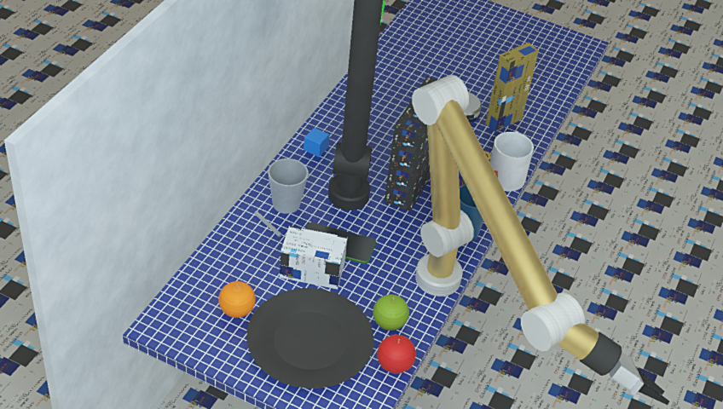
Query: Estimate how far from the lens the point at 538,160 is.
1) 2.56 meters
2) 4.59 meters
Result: 1
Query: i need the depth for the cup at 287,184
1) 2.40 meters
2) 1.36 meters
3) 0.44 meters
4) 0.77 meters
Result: 1
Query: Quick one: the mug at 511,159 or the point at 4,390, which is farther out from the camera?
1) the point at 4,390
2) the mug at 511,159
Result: 1
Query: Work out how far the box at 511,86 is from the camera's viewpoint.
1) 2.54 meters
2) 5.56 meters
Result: 1
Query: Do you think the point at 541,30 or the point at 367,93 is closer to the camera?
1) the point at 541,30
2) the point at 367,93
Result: 2
